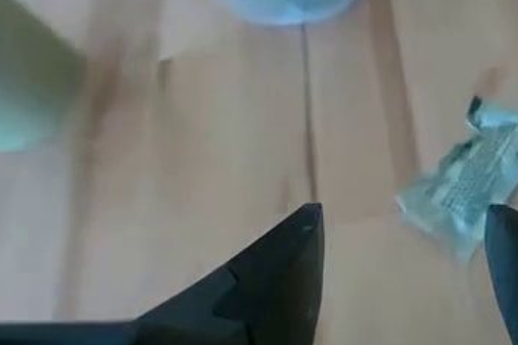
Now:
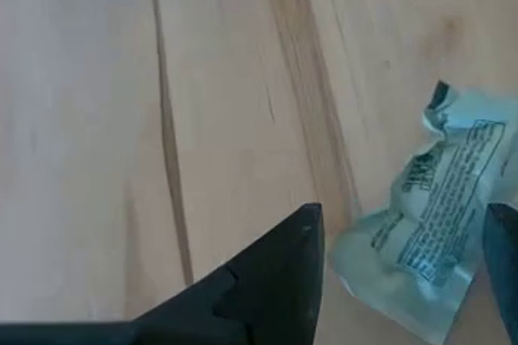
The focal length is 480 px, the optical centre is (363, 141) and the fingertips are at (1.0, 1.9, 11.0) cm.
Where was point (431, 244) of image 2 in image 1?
[462, 195]
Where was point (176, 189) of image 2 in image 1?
[311, 171]
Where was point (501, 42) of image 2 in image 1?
out of view
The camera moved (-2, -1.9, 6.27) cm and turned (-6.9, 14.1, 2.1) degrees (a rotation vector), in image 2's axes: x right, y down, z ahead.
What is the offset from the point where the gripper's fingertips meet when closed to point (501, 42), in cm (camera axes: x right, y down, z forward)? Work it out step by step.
In image 1: out of view, so can't triangulate
Depth by eye ≈ 12.2 cm
Right of the camera = (x - centre x) × depth / focal length = (501 - 363) × 12.2 / 480 = 3.5 cm
Down from the camera = (y - centre y) × depth / focal length = (42 - 141) × 12.2 / 480 = -2.5 cm
From the fingertips = (right, down, depth) - fingertips = (3.5, -2.5, 12.2) - (1.0, 1.9, 11.0) = (2.5, -4.4, 1.2) cm
If I closed now, would that point be between the fingertips? no
